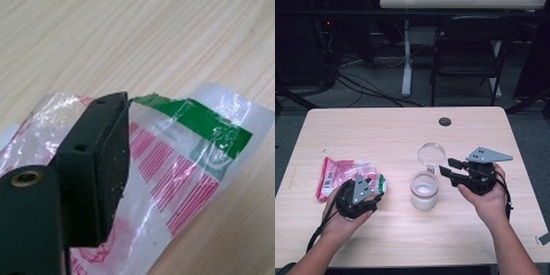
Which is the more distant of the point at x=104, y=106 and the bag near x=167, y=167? The bag near x=167, y=167.
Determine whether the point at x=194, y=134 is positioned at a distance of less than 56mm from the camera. No.
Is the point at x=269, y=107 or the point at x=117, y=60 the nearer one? The point at x=269, y=107.
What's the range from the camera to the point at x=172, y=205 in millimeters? 130mm.
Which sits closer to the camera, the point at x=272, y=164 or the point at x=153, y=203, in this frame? The point at x=153, y=203.
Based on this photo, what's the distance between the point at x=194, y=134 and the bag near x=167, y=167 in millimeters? 17mm.
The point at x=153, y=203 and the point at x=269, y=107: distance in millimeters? 95mm.
